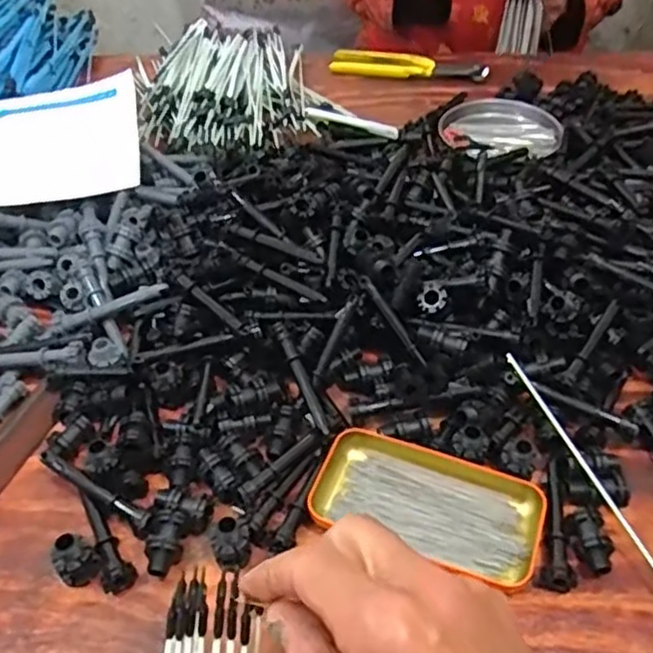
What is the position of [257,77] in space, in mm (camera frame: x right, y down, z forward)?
(-89, -325, 905)

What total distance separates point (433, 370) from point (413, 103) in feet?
1.792

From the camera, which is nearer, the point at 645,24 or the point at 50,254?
the point at 50,254

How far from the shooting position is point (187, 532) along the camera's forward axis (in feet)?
1.500

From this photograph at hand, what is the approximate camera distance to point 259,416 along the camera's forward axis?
510mm

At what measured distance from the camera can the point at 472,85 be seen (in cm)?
93.9

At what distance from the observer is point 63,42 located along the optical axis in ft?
3.172

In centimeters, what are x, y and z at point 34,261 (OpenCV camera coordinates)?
(-26.4, -5.9, 62.6)

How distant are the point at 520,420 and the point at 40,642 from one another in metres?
0.351

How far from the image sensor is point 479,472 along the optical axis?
47.1cm

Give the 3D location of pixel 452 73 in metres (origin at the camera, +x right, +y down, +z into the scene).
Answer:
(0.175, -0.350, 0.959)

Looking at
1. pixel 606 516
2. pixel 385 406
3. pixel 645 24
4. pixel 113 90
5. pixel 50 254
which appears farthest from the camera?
pixel 645 24

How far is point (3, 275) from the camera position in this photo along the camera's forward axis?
2.050 feet

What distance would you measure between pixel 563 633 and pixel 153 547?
25.3 centimetres

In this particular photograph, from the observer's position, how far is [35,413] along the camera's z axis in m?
0.528

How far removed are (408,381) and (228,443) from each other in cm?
13.4

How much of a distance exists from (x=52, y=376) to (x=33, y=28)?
2.096 feet

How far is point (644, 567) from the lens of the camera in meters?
0.436

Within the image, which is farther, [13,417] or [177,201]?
[177,201]

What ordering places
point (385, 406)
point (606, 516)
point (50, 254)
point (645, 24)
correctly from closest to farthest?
1. point (606, 516)
2. point (385, 406)
3. point (50, 254)
4. point (645, 24)

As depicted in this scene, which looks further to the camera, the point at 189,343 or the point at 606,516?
the point at 189,343

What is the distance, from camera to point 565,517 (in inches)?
17.68

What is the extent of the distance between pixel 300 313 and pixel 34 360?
216mm
